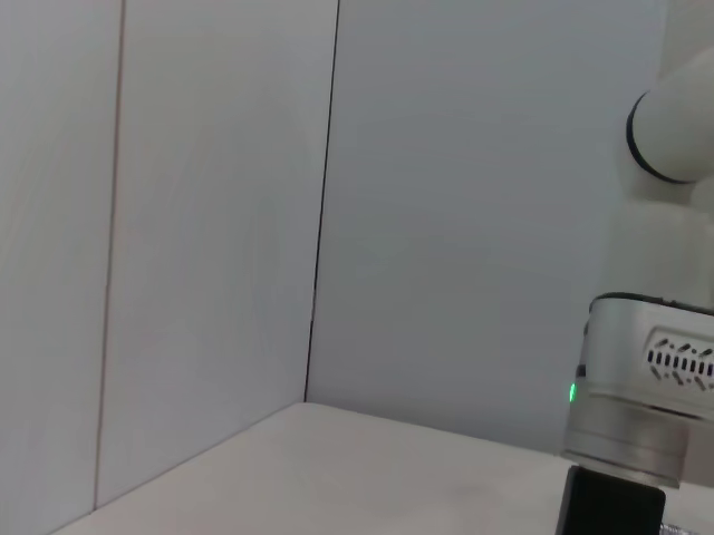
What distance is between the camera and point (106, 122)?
49.4 centimetres

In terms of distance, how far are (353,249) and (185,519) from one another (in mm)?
396

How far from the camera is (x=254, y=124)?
685 millimetres

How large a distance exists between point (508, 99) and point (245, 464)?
0.496 m

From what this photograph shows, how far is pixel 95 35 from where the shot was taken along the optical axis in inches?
18.70

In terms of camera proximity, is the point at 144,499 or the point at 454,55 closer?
the point at 144,499

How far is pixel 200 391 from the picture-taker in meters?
0.654

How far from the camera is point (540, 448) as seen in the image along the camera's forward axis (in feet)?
2.621

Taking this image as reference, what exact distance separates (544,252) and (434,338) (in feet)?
0.541

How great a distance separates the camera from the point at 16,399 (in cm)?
45.0

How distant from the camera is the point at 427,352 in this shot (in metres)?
0.830

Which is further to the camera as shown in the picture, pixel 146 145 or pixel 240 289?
pixel 240 289

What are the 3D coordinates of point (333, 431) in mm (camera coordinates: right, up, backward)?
(-19, -185, -778)

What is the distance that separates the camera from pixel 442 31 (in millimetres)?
805

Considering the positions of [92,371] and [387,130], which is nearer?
[92,371]

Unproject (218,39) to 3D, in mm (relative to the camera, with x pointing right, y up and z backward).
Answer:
(-117, 207, -611)

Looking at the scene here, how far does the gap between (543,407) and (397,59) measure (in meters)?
0.448

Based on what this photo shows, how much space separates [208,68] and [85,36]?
0.484 ft

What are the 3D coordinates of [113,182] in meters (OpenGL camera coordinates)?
(-0.175, 0.066, -0.508)

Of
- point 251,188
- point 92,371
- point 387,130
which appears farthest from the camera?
point 387,130

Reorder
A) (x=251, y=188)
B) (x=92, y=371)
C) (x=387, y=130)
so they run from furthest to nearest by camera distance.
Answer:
(x=387, y=130) → (x=251, y=188) → (x=92, y=371)

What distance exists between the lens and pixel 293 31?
739 millimetres

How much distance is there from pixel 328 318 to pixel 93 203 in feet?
1.365
